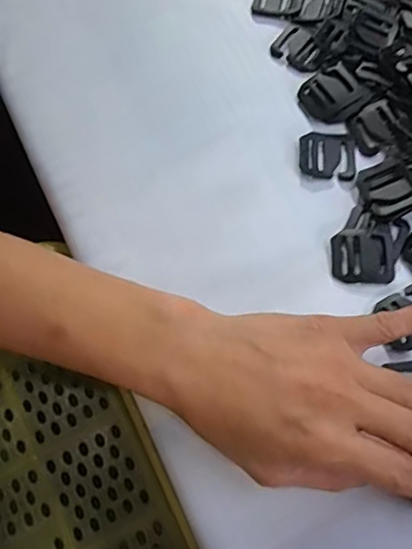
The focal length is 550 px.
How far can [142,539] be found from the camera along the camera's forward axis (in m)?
0.378

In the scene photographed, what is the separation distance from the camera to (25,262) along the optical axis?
0.277 metres

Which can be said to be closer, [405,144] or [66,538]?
[405,144]

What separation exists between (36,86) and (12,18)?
2.35 inches

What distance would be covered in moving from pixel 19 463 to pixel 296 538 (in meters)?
0.215

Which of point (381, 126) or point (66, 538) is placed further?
point (66, 538)

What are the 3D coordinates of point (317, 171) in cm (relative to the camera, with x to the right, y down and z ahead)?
(6.8, -6.3, 32.5)

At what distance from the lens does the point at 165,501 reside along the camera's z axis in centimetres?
38.5

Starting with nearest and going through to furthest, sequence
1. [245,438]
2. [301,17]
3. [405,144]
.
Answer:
[245,438] → [405,144] → [301,17]

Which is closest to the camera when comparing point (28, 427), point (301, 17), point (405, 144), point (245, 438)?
point (245, 438)

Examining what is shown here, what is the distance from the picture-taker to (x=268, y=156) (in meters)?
0.335

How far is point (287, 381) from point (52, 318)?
0.369 ft

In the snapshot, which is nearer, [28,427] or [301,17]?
[301,17]

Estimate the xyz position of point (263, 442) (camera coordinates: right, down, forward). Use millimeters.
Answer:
(25, 71, 236)

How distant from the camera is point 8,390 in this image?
40.8cm

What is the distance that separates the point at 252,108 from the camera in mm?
349

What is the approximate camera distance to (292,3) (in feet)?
1.202

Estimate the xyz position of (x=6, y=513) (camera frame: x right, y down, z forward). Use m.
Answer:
(-0.134, 0.161, 0.388)

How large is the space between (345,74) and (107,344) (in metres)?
0.224

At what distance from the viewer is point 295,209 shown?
0.319m

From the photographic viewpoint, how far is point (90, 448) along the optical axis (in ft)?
1.293

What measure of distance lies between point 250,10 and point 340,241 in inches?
7.19

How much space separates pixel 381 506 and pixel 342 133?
211 millimetres
